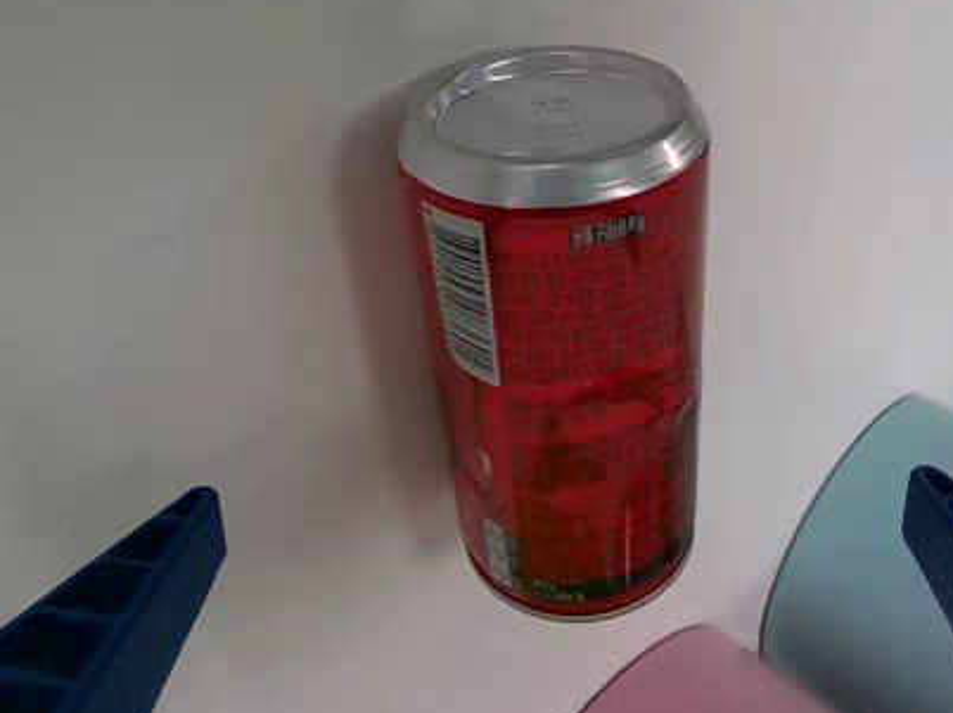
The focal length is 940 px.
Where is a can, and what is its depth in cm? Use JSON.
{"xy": [558, 242], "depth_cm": 13.7}
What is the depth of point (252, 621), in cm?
18.5
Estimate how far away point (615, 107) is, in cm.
15.5
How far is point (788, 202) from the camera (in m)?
0.279
